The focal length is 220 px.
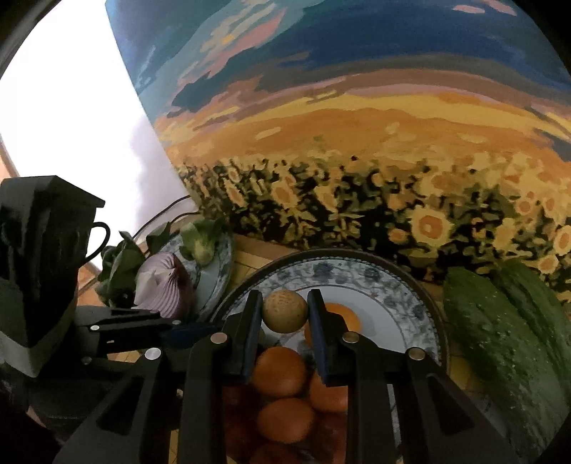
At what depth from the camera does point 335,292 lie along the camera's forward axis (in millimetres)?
162

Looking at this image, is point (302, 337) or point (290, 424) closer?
point (290, 424)

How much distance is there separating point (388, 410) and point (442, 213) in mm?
107

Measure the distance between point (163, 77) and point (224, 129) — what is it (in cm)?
9.0

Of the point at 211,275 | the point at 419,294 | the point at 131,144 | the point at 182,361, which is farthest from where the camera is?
the point at 131,144

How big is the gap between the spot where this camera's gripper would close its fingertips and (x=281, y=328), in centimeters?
2.4

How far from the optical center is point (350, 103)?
0.092 metres

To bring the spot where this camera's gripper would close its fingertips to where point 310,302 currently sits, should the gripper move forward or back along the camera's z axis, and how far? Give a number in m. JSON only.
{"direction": "back", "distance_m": 0.020}

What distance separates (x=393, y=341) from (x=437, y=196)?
0.094 metres

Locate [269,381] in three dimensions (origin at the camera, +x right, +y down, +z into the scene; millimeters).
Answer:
(-10, 81, 105)

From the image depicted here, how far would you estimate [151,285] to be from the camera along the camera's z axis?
173 mm

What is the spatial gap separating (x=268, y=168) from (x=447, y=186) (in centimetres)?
12.3

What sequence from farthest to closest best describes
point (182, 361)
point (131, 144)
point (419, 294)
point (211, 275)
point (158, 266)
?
point (131, 144) → point (211, 275) → point (158, 266) → point (419, 294) → point (182, 361)

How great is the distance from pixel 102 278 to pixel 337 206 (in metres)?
0.242

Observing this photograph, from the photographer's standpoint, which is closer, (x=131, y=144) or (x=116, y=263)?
(x=116, y=263)

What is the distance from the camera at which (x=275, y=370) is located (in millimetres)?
108

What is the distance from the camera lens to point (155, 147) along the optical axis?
274 mm

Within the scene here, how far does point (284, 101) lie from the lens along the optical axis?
0.363ft

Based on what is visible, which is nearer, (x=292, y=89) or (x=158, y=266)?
(x=292, y=89)

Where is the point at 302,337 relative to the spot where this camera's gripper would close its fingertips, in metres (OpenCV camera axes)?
(0.010, 0.035, 0.019)

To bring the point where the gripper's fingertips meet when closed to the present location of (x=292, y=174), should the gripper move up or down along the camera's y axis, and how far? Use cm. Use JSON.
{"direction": "up", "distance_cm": 8.2}

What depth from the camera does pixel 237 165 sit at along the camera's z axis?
177 millimetres

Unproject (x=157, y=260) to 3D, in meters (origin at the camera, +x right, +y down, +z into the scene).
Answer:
(-0.126, 0.021, 0.189)

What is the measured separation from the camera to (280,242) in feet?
0.742

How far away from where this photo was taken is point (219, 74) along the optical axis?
114 millimetres

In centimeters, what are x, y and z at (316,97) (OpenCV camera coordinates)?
(1.6, -7.6, 9.9)

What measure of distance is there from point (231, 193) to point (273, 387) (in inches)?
6.96
